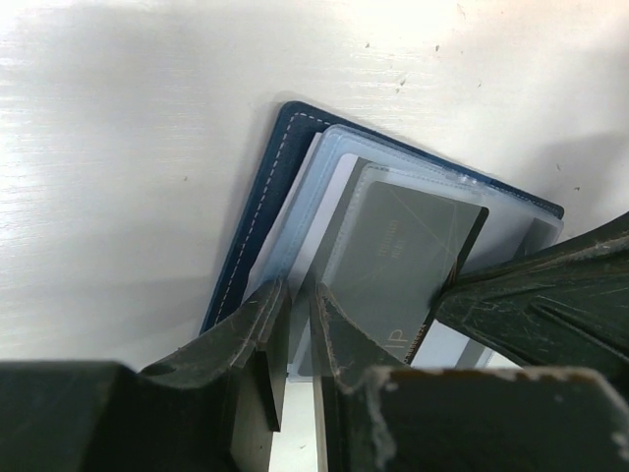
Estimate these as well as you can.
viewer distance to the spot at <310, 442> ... 20.6 centimeters
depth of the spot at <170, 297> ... 14.3 centimeters
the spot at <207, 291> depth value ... 14.8 centimeters
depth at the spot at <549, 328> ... 15.9 centimeters
